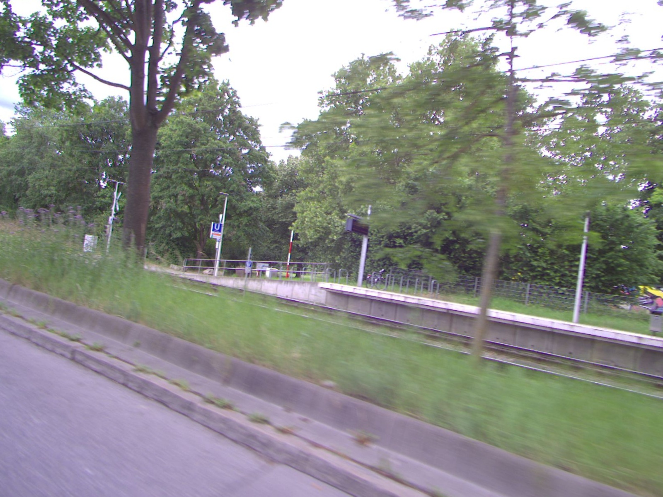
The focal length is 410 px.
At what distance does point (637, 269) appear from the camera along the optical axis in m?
17.9

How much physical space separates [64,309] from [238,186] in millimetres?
28942

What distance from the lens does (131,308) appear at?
5.40 m

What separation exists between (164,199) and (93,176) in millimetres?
8807

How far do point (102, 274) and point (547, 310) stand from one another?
1778 cm

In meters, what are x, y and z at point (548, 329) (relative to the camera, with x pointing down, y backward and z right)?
(2.62, -13.42, 7.34)

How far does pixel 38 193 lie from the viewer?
130ft

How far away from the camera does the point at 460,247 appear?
841 inches

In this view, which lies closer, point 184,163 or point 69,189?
point 184,163

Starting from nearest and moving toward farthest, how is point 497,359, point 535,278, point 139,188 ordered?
point 139,188, point 497,359, point 535,278

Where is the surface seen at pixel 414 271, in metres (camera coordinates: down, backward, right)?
(1.30, -23.43, 4.82)

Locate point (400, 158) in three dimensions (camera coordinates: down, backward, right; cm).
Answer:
(-96, -453, 78)

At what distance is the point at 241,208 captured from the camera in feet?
112

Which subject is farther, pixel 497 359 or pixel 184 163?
pixel 184 163

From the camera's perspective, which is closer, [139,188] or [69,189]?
[139,188]

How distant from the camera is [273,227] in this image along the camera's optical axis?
48342mm

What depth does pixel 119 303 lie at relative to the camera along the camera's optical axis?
5.57 metres

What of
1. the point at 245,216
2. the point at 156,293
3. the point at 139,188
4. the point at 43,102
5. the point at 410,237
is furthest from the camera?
the point at 245,216

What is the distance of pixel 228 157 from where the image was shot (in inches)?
1289

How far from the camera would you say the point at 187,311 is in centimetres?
516

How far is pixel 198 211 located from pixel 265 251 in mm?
11007

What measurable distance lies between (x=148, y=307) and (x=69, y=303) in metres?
1.94

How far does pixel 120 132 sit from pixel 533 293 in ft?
119
